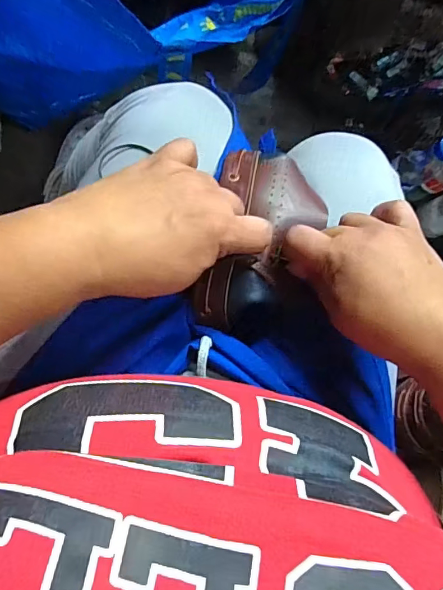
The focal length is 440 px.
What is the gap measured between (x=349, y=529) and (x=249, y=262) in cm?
18.8

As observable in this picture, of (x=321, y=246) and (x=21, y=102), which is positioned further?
(x=21, y=102)

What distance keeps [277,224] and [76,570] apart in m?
0.246

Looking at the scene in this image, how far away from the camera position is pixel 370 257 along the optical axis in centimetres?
26.9

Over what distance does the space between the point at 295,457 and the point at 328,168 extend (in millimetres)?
268

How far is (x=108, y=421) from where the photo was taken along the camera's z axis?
21.9cm

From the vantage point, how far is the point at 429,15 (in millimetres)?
538

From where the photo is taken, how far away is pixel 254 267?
0.316m

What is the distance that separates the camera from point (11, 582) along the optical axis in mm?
129

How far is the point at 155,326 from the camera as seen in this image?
0.315 m

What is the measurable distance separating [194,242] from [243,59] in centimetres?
67.2

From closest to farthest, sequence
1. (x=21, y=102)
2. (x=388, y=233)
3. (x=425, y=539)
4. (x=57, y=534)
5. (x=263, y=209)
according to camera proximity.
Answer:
(x=57, y=534) < (x=425, y=539) < (x=388, y=233) < (x=263, y=209) < (x=21, y=102)

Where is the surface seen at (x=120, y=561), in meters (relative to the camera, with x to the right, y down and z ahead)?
(-0.032, 0.085, 0.141)

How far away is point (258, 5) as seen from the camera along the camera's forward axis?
0.493 metres

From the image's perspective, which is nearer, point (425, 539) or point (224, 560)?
point (224, 560)

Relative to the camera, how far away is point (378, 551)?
0.510 feet

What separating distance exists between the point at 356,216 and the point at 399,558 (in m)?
0.215

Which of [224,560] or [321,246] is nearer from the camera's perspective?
[224,560]

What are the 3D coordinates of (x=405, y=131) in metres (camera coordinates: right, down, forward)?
(0.315, -0.282, 0.759)

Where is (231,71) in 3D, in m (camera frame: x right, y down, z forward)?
(0.018, -0.410, 0.808)

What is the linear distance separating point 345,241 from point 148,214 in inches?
4.87

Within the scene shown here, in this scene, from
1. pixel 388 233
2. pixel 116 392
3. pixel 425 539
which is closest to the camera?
pixel 425 539

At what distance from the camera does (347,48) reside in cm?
74.0
